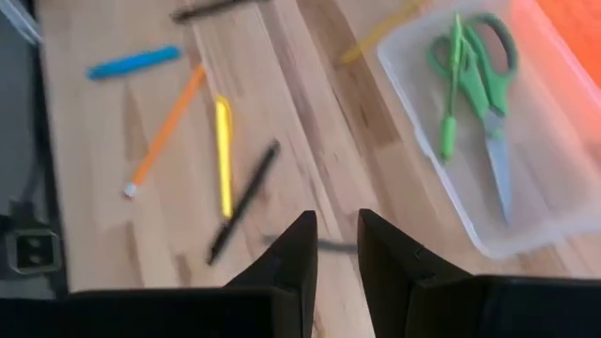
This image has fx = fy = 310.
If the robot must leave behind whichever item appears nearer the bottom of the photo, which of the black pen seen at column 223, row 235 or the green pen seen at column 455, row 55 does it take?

the green pen

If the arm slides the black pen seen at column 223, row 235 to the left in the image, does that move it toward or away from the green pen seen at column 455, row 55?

away from

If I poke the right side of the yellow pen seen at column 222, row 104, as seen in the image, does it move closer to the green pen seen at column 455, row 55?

no

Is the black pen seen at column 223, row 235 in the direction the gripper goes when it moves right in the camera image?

no

